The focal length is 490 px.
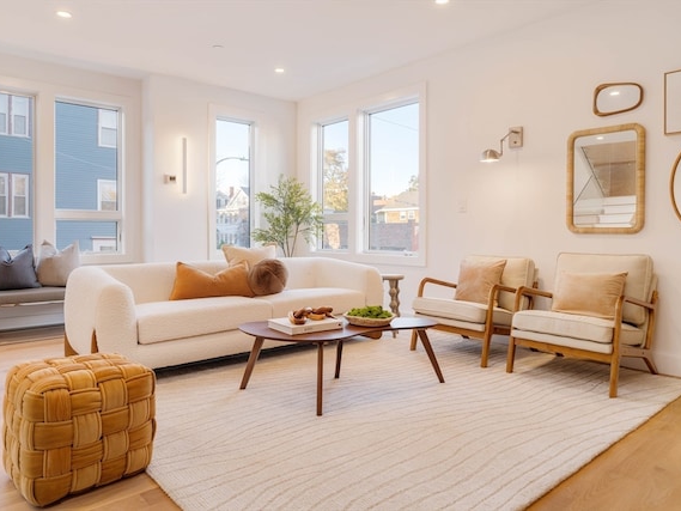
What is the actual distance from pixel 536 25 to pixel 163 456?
13.8 feet

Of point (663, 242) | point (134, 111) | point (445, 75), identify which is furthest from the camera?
point (134, 111)

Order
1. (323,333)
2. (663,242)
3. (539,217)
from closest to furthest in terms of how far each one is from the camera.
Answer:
(323,333) < (663,242) < (539,217)

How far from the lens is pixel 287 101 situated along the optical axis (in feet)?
21.9

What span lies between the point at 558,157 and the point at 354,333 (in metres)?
2.41

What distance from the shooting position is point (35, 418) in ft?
5.56

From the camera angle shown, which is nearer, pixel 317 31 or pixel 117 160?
pixel 317 31

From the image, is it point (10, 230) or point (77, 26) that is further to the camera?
point (10, 230)

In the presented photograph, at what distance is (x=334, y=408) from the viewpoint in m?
2.66

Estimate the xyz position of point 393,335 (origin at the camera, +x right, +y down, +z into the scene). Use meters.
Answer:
(0.49, 0.75, 4.55)

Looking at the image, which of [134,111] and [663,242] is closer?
[663,242]

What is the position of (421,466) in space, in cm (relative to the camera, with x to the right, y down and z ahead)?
(33, 86, 200)

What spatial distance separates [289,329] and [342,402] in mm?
509

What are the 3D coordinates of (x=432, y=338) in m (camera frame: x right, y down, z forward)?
(0.86, 0.77, 4.53)

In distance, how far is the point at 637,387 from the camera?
310cm

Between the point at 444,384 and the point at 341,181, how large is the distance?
3716mm

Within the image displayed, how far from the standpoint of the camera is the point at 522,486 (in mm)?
1840

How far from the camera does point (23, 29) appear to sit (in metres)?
4.33

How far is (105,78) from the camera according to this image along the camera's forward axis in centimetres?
554

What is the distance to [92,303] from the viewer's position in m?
3.05

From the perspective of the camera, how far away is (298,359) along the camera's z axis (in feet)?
12.2

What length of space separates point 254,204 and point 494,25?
11.9 feet

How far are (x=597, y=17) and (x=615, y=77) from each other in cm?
50
